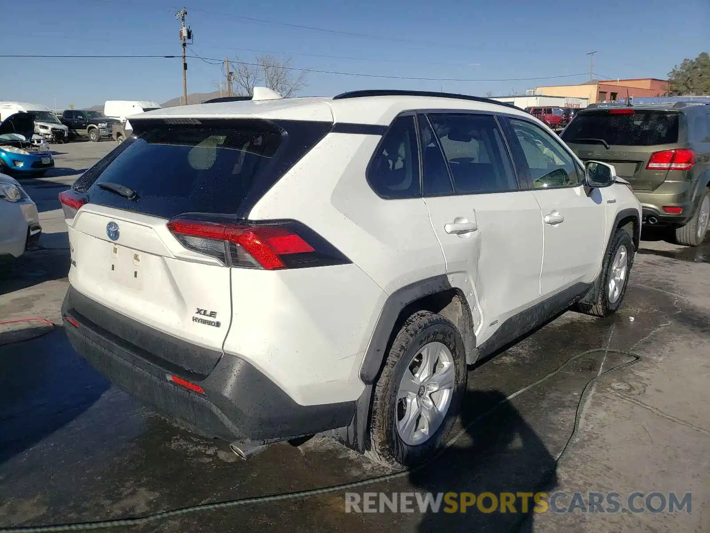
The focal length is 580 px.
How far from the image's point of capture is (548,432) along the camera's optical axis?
11.0ft

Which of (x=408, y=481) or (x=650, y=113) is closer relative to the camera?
(x=408, y=481)

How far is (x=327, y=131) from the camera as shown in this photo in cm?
251

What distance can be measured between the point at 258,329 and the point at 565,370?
285cm

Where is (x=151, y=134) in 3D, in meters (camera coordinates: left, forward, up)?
(1.04, 2.98, 0.68)

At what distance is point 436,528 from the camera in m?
2.57

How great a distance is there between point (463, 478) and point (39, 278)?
528 centimetres

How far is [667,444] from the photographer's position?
325cm

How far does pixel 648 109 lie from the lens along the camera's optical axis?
770 cm

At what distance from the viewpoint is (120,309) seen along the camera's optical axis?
8.73 ft

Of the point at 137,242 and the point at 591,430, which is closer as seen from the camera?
the point at 137,242

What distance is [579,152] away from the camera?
26.1ft

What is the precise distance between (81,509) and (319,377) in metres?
1.30

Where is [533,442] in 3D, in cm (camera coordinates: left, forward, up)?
(-100, 326, -98)

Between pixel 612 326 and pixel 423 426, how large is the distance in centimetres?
291

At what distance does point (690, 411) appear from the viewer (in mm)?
3652

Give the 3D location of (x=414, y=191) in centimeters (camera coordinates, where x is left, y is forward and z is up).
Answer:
(-29, 286, 37)

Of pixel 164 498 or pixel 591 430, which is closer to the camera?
pixel 164 498

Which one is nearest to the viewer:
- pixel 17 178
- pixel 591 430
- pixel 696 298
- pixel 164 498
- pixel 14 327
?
pixel 164 498

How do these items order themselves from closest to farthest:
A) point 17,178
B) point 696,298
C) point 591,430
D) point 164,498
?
1. point 164,498
2. point 591,430
3. point 696,298
4. point 17,178

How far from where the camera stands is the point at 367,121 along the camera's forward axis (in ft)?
8.80

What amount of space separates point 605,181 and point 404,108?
7.29 ft

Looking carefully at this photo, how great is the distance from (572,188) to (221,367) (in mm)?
3072
